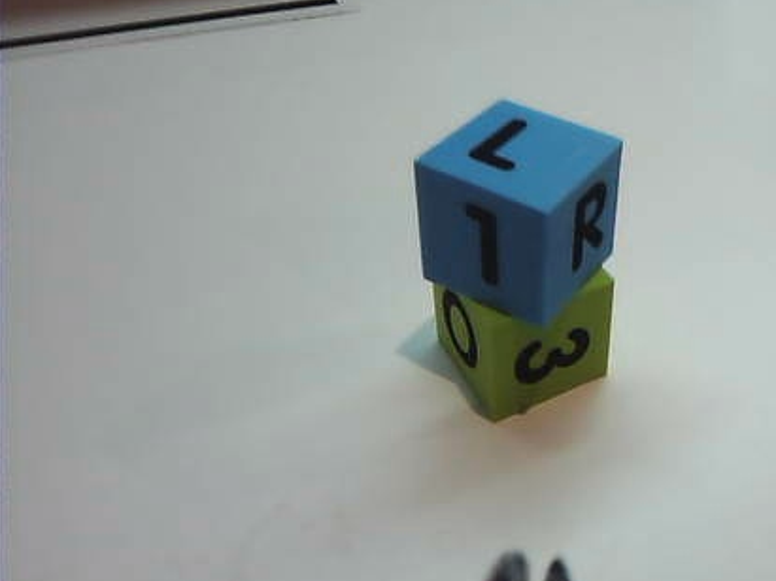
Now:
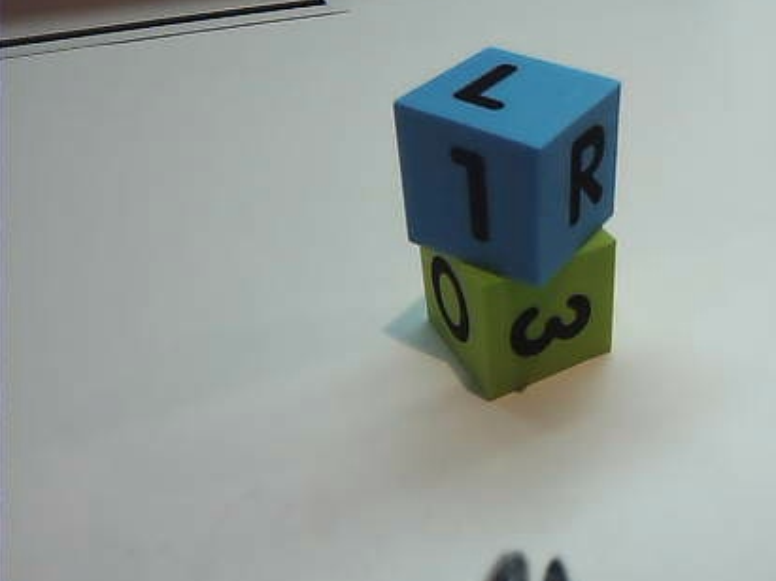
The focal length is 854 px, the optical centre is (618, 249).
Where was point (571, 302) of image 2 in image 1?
[571, 335]
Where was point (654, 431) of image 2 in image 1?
[644, 455]
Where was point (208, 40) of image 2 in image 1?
[223, 40]
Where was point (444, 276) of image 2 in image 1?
[455, 308]
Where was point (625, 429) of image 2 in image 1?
[618, 453]
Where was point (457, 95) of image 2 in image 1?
[472, 154]
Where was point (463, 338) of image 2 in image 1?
[471, 364]
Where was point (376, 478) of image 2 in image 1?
[392, 496]
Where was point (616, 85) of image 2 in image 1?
[618, 144]
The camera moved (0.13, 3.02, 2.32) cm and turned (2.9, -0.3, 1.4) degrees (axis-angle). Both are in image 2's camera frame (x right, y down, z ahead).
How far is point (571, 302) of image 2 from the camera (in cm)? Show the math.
Same point in image 1: (571, 335)
Lens distortion: small
Without the rotation = (571, 335) rotated by (-2.9, 0.3, -1.4) degrees = (578, 380)
Shift in y = 380 - 302 = 78 px
Pixels from centre = 380 - 249 = 131 px
Depth = (focal length * move down - pixels from centre * move ahead) / shift = (854 * 3.02 - 131 * 2.32) / 78 = (2579.08 - 303.92) / 78 = 2275.16 / 78 = 29.2 cm
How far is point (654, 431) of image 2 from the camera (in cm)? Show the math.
Same point in image 1: (644, 455)
Lens distortion: small
Without the rotation = (644, 455) rotated by (-2.9, 0.3, -1.4) degrees = (654, 501)
Shift in y = 501 - 431 = 70 px
Pixels from centre = 501 - 249 = 252 px
Depth = (focal length * move down - pixels from centre * move ahead) / shift = (854 * 3.02 - 252 * 2.32) / 70 = (2579.08 - 584.64) / 70 = 1994.44 / 70 = 28.5 cm
